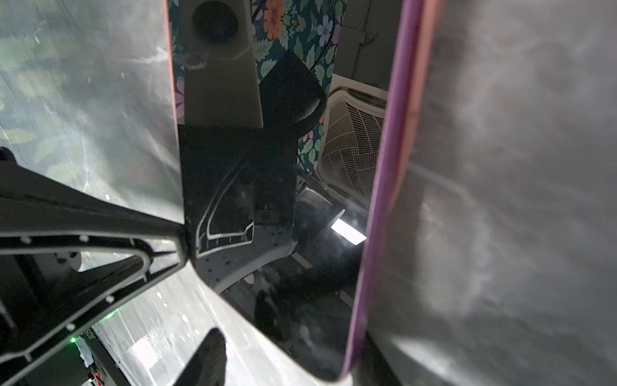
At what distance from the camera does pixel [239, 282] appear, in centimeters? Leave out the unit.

11.3

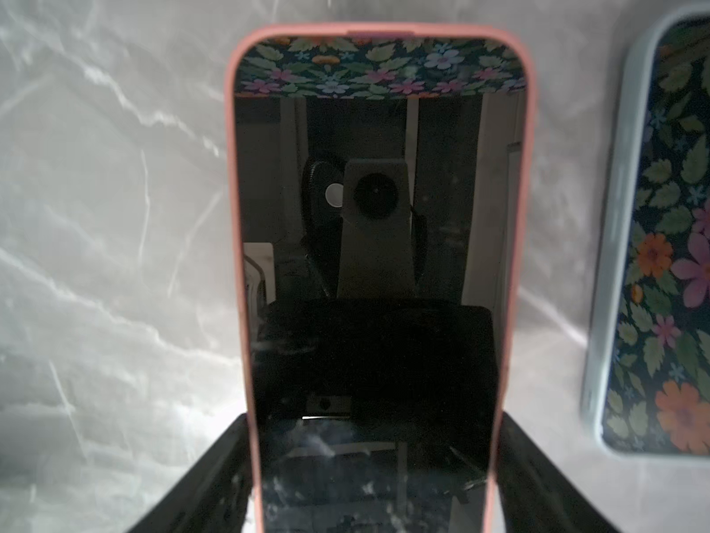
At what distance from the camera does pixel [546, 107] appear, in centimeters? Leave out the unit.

10.5

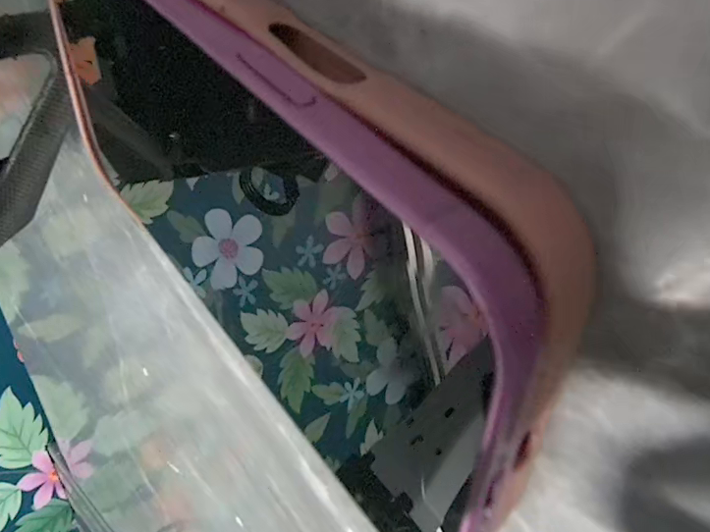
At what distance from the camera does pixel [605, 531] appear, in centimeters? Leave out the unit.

10.2

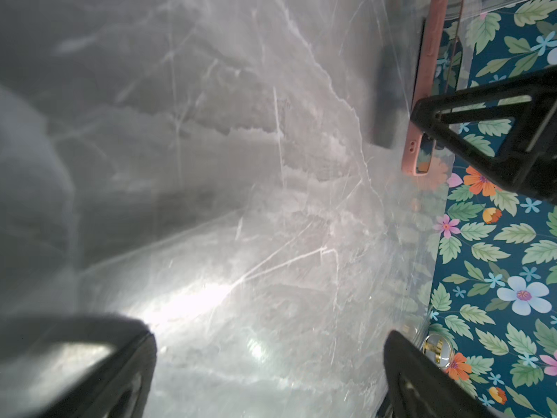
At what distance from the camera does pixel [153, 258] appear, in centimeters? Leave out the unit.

9.1

